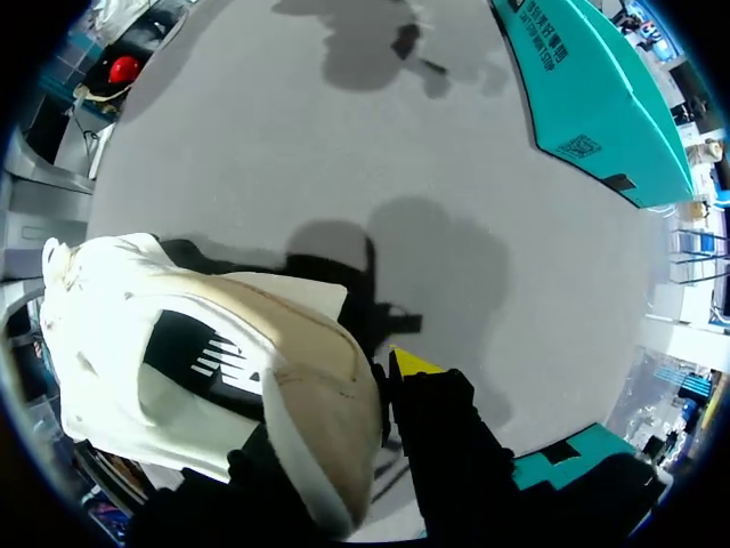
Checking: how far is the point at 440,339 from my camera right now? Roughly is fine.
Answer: approximately 20cm
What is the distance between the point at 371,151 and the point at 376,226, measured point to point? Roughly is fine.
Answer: approximately 7cm
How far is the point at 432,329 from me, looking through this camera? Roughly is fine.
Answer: approximately 20cm
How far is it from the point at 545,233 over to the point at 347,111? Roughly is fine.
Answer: approximately 23cm
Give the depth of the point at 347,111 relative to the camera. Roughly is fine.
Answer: approximately 19cm
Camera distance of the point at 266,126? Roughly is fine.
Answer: approximately 19cm
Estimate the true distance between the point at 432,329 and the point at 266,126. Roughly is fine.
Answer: approximately 24cm
